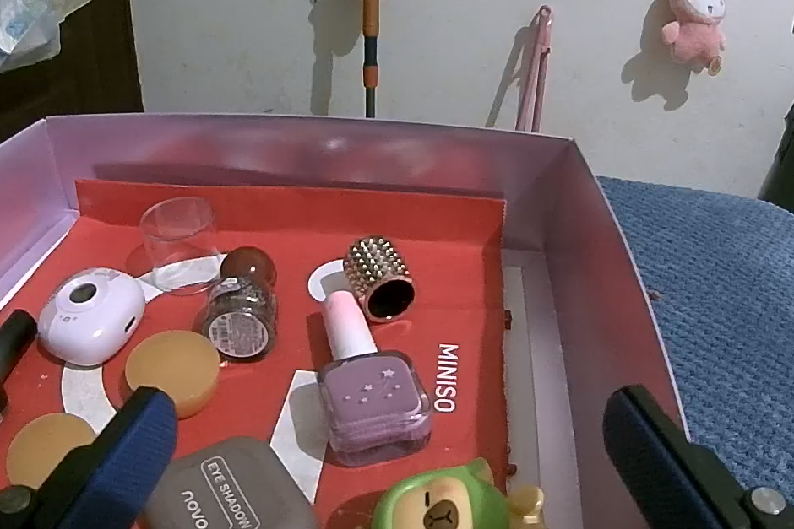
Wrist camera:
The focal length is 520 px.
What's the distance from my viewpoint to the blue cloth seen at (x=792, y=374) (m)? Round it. 0.19 m.
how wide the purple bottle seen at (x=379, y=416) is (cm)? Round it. 3 cm.
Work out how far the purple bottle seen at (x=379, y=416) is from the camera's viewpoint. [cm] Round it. 16 cm.
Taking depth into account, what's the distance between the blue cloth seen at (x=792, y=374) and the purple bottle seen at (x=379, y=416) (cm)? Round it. 21 cm.
